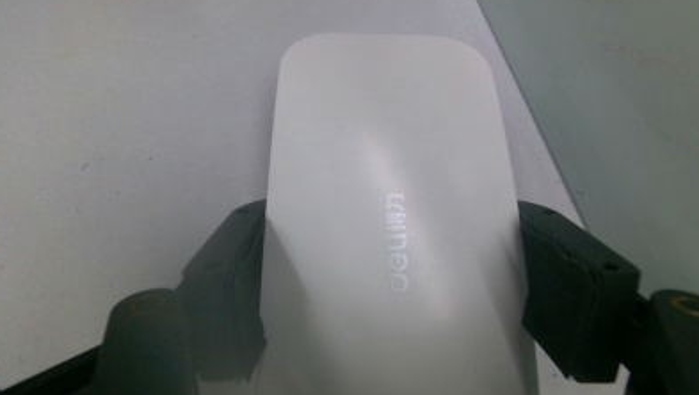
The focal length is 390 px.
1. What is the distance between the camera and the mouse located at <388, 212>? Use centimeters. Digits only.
8.3
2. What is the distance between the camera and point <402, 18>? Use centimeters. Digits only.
15.1
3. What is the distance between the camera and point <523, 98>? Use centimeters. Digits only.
14.4
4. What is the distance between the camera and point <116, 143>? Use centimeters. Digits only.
12.3
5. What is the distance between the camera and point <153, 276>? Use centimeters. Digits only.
11.1
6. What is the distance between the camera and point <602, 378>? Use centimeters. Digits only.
6.8
